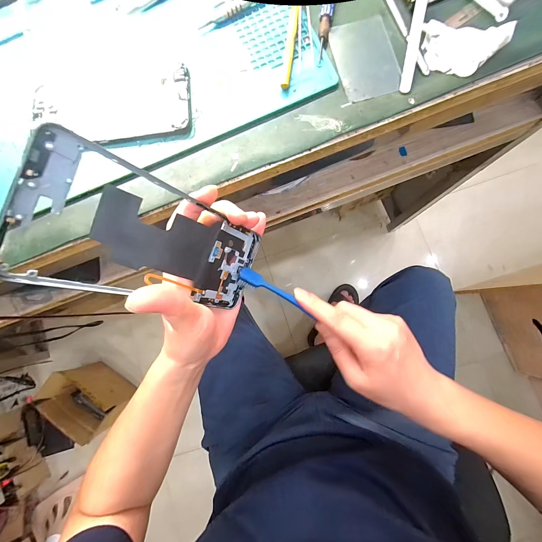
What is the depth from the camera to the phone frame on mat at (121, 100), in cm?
24.9
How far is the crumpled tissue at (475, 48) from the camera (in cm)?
22.3
